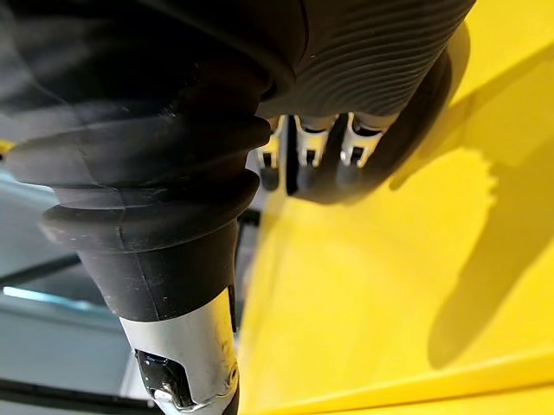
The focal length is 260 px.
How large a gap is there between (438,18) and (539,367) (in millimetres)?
104

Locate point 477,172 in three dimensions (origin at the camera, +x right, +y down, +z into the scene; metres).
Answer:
(0.085, -0.019, 0.108)

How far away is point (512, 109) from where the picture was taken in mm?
99

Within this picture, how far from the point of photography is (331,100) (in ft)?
0.301

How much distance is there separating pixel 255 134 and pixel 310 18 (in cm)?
3.0

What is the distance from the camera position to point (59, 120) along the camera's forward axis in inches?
2.03

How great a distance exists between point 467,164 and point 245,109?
103 mm

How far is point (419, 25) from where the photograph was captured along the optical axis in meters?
0.067

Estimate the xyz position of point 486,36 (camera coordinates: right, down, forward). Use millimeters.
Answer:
(100, -84, 119)

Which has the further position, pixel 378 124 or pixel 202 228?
pixel 378 124

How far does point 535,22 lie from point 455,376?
0.140 meters

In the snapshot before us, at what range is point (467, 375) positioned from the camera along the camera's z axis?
0.095 m

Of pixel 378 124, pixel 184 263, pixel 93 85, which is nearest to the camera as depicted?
pixel 93 85

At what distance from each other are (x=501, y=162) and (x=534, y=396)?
0.080 metres

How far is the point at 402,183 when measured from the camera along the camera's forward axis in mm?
149

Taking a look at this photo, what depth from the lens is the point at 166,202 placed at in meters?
0.060

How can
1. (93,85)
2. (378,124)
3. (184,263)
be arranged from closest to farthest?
(93,85) → (184,263) → (378,124)

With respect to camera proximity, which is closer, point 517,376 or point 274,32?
point 274,32

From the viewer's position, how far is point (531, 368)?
0.257ft

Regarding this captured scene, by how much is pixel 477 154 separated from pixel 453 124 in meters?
0.023

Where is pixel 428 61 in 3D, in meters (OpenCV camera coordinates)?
(0.048, -0.047, 0.078)

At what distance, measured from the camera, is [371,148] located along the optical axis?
15.2 centimetres
